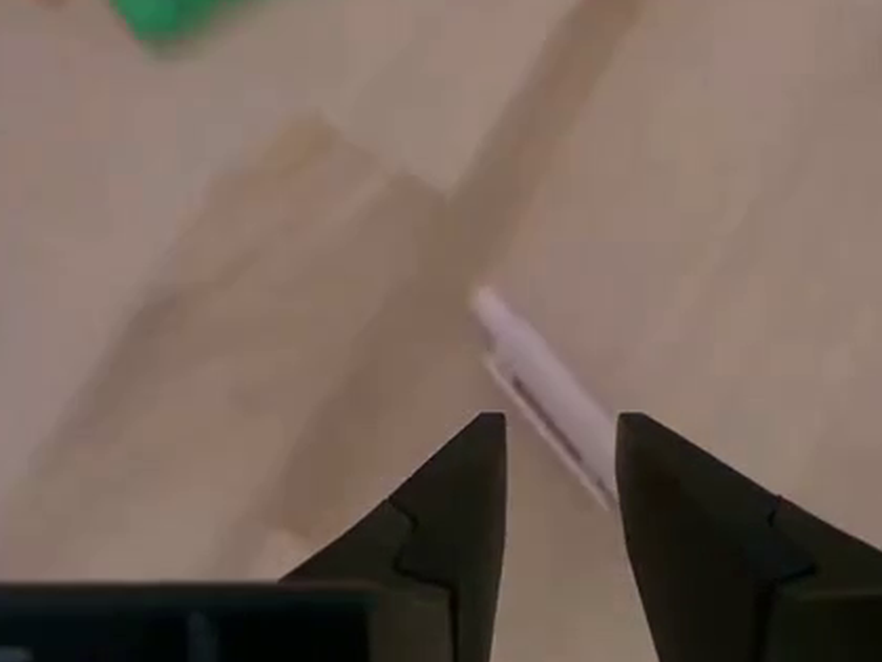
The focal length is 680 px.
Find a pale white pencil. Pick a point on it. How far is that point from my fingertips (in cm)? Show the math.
Where the fingertips would meet: pixel (575, 440), depth ≈ 10.9 cm
Pale white pencil: pixel (544, 389), depth ≈ 14.4 cm
Ahead = object depth - fingertip depth = 14.4 - 10.9 = 3.5 cm
Right of the fingertips ≈ -0.3 cm
Down from the fingertips ≈ -0.5 cm
Straight-line distance = √(ahead² + right² + down²) = √(3.5² + (-0.3)² + (-0.5)²) = 3.5 cm
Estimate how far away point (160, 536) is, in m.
0.140
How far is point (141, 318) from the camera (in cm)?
14.7
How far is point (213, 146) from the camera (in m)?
0.153
